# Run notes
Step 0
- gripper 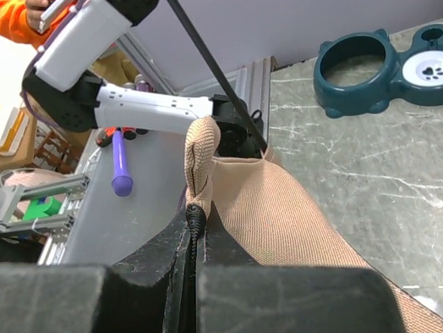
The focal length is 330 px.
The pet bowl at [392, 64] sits 0.576 m from the camera.
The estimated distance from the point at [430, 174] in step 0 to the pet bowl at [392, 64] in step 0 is 0.203 m.
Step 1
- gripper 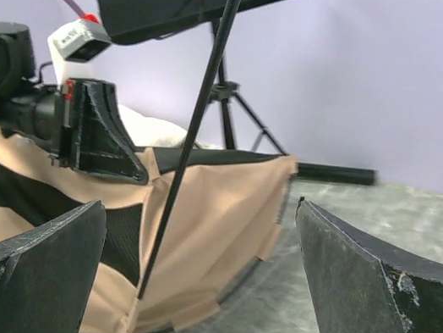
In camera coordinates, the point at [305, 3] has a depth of 0.664 m.
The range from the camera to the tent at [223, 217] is 0.459 m.
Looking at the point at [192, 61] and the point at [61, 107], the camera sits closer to the point at [61, 107].
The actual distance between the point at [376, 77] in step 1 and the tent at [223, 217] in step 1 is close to 0.460 m.
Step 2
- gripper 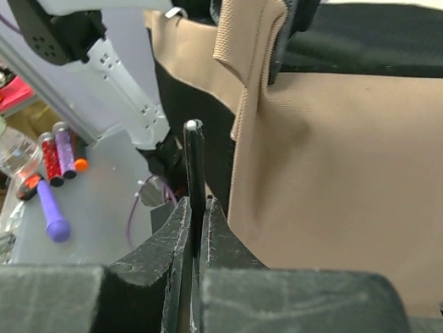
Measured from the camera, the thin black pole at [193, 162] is 0.114 m away.
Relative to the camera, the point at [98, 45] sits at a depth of 0.453 m.
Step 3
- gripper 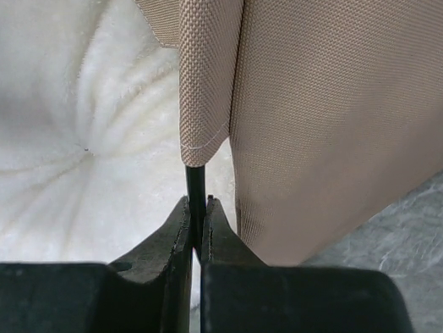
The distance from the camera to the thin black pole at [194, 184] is 0.120 m.
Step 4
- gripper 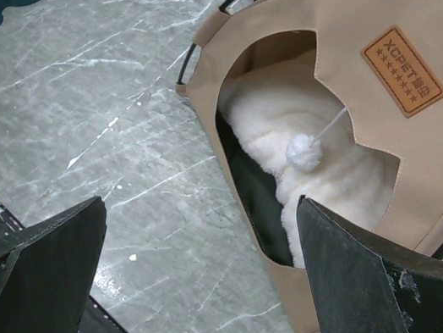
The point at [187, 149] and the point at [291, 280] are 0.247 m apart.
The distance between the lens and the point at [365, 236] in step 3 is 0.345 m.
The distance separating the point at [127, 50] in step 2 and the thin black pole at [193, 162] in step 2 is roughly 0.770 m.
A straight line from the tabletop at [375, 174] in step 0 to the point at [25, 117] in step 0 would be 2.135 m long.
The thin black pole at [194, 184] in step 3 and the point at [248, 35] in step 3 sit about 0.054 m from each other.
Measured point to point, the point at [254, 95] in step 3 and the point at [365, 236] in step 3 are 0.278 m apart.
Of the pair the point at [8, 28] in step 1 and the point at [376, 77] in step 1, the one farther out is the point at [376, 77] in step 1.
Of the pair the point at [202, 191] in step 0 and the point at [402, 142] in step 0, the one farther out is the point at [402, 142] in step 0.
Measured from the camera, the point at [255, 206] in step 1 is 0.525 m away.
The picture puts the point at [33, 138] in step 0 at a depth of 2.034 m.
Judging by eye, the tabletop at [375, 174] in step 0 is 0.539 m from the camera.
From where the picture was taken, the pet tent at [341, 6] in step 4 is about 0.264 m away.
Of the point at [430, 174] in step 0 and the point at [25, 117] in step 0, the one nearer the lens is the point at [430, 174] in step 0.
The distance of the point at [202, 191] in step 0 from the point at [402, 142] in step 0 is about 0.522 m.
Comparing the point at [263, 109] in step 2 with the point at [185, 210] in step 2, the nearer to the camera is the point at [185, 210] in step 2.
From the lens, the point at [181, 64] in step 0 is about 0.877 m away.
